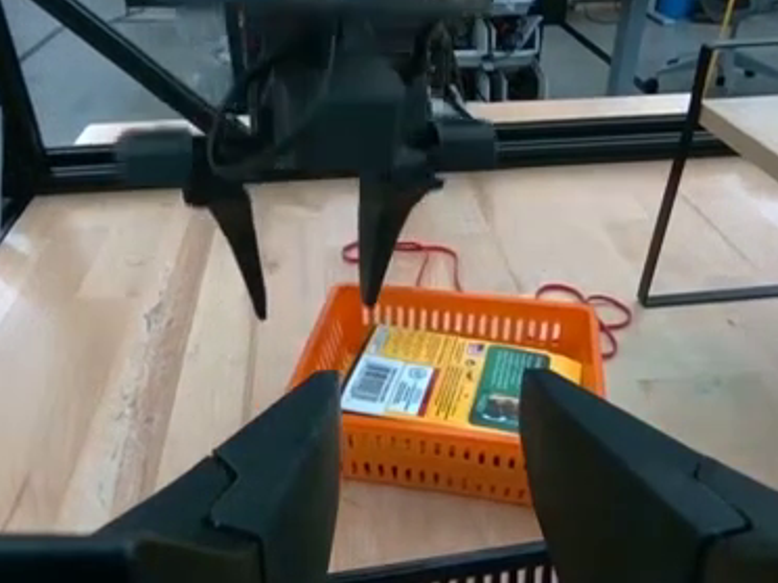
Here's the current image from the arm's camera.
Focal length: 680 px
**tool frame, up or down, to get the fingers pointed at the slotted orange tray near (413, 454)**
Down

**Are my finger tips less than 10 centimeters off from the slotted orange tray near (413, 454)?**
No

